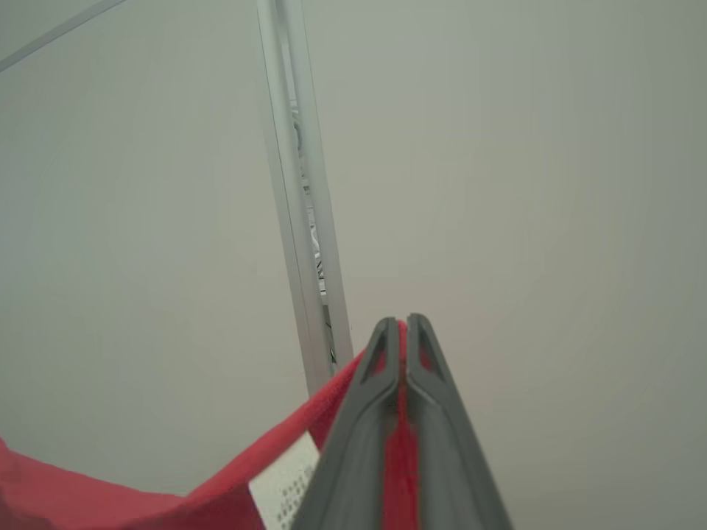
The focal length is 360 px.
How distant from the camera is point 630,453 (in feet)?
1.174

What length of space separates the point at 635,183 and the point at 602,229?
0.182 ft

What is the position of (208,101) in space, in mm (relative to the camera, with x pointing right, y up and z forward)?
(-188, 213, 514)

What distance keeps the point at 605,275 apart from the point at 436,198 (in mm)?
210

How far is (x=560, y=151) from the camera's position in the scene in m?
0.380

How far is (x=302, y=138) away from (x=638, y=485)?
576 millimetres

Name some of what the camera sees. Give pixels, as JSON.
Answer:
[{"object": "care label", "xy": [284, 486]}]

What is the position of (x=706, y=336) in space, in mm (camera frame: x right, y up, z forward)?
(363, -72, 322)

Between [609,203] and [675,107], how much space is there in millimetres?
110

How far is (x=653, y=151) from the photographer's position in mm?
344

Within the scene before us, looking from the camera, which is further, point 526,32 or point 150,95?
point 150,95

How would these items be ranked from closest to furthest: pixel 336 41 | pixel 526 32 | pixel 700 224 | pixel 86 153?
pixel 700 224, pixel 526 32, pixel 336 41, pixel 86 153

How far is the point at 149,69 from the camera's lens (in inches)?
21.37

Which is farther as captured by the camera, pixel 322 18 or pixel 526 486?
pixel 322 18

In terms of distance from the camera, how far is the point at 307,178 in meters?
0.480

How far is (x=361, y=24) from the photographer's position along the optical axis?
0.446 metres

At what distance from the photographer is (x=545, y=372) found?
400mm

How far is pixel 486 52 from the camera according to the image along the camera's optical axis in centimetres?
40.0
